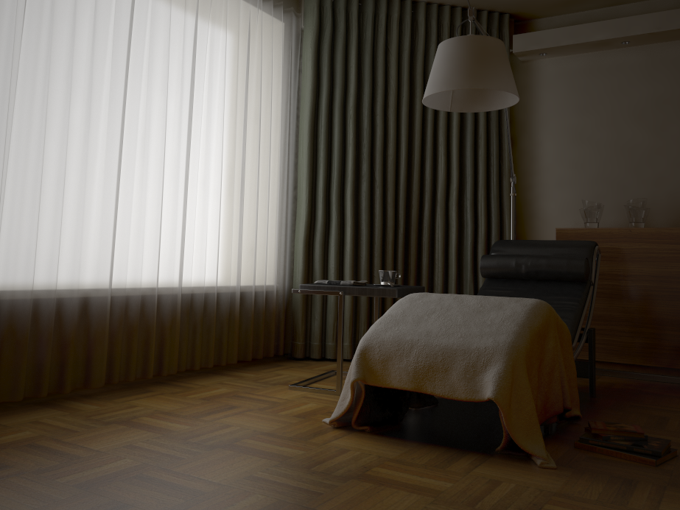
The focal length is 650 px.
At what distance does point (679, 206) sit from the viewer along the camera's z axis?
4.22 m

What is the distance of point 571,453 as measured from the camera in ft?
7.61

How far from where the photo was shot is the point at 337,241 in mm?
4249

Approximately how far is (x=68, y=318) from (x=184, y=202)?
870 mm

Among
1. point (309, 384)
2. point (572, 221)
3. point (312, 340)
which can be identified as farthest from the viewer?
point (572, 221)

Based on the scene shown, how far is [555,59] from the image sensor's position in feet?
15.2

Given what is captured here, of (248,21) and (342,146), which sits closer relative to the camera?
(248,21)

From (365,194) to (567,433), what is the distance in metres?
2.13

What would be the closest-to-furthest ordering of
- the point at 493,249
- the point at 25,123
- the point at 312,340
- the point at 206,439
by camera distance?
the point at 206,439 < the point at 25,123 < the point at 493,249 < the point at 312,340

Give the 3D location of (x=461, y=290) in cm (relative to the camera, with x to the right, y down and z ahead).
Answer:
(84, 24, 453)

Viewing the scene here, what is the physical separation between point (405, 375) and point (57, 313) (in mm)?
1536

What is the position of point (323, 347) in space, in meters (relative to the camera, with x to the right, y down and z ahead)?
(-0.11, 0.60, 4.29)

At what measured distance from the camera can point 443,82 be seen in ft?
9.46

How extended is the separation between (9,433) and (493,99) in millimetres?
2522

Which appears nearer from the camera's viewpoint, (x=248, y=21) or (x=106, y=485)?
(x=106, y=485)

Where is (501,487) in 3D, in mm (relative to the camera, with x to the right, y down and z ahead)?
(465, 667, 1946)

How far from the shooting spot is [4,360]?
2609 mm

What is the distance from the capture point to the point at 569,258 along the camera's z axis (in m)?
3.43

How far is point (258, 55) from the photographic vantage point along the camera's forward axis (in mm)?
3933

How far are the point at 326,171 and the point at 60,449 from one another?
2.52 m

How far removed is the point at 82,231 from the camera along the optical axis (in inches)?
113

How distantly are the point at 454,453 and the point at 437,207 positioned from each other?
246 centimetres
